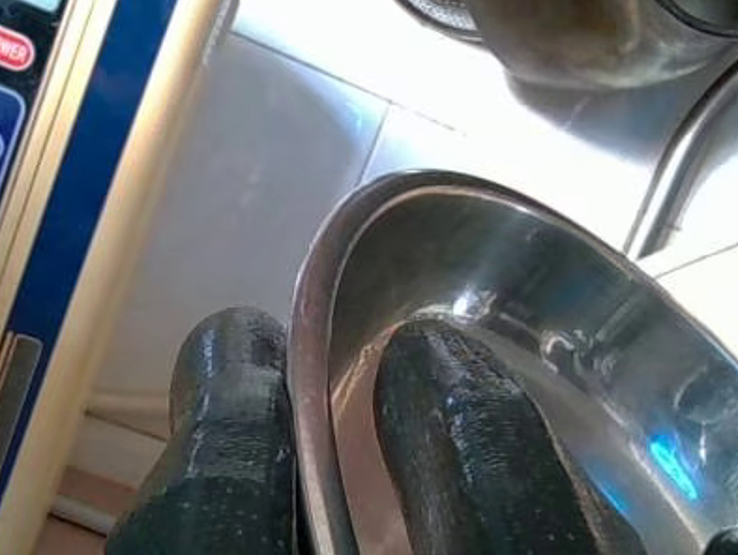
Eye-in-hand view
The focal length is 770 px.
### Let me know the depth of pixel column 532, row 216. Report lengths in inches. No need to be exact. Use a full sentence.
Pixel column 532, row 216 appears at a camera distance of 8 in.

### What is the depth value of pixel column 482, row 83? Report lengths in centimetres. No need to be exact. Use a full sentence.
Pixel column 482, row 83 sits 47 cm from the camera.

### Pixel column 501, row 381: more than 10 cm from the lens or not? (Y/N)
N

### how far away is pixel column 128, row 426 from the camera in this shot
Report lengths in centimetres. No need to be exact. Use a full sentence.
From the lens, pixel column 128, row 426 is about 44 cm away.

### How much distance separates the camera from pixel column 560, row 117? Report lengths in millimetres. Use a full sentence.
Pixel column 560, row 117 sits 480 mm from the camera.

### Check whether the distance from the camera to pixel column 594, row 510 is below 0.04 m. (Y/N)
N

